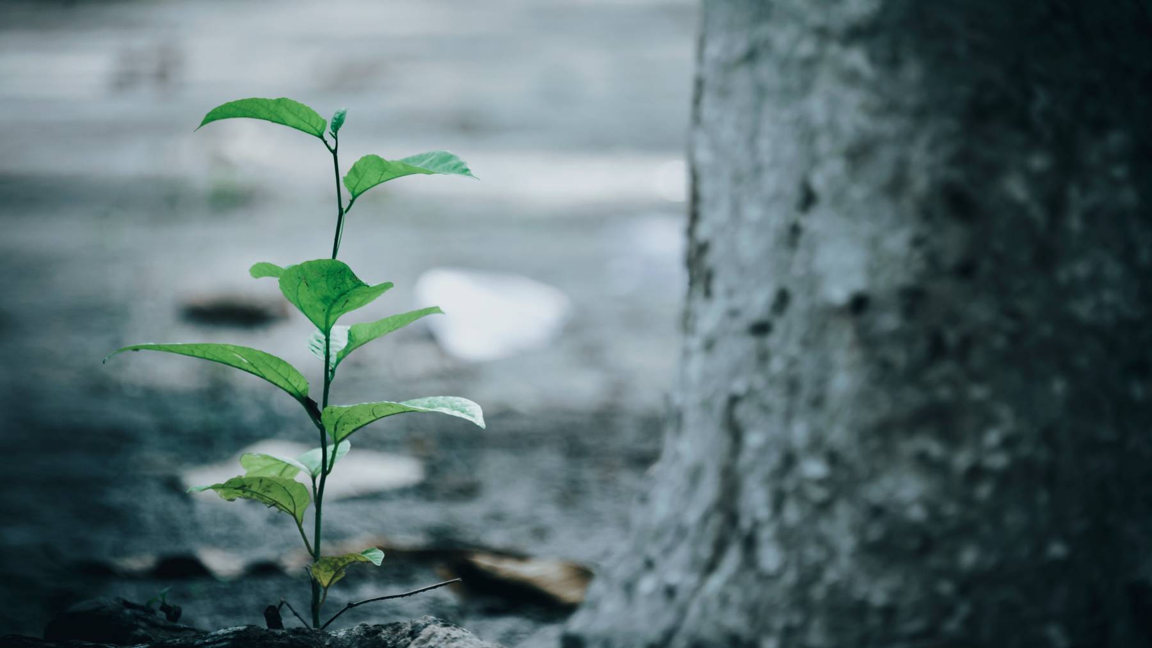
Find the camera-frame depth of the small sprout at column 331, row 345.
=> roughly 525 mm
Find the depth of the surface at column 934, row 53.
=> roughly 444 mm
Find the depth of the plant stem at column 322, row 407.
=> roughly 528 mm
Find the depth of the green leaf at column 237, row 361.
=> roughly 506 mm
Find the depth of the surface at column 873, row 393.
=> roughly 444 mm
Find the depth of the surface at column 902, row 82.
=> roughly 444 mm
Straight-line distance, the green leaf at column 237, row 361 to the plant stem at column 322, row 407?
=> roughly 41 mm
